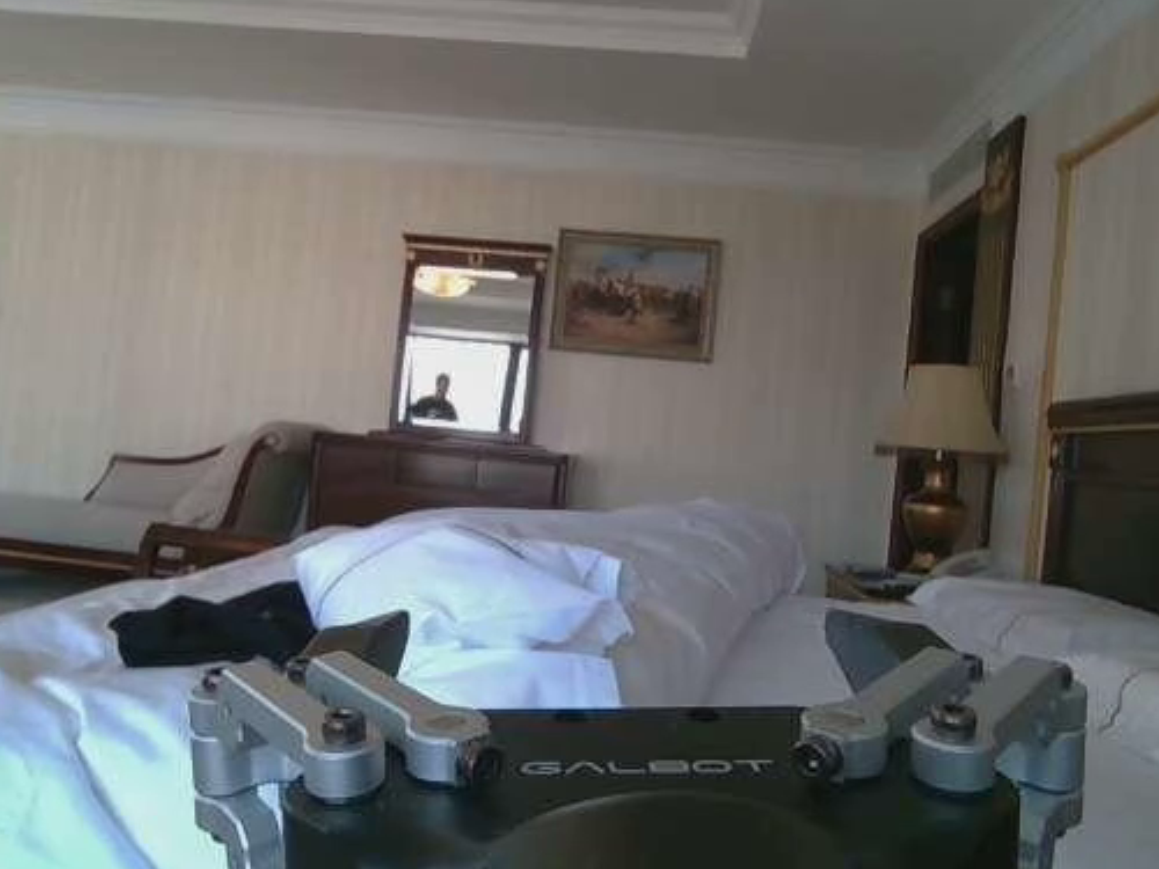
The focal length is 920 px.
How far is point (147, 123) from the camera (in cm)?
471.3
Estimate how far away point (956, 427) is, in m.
3.016
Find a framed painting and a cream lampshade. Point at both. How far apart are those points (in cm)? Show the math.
Framed painting: at (636, 293), depth ≈ 452.6 cm
Cream lampshade: at (944, 420), depth ≈ 303.9 cm
Gap in the image plane ≈ 111.2 cm
Depth gap = 452.6 - 303.9 = 148.7 cm
Straight-line distance = √(gap in the image plane² + depth gap²) = √(111.2² + 148.7²) = 185.7 cm
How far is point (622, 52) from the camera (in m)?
3.609
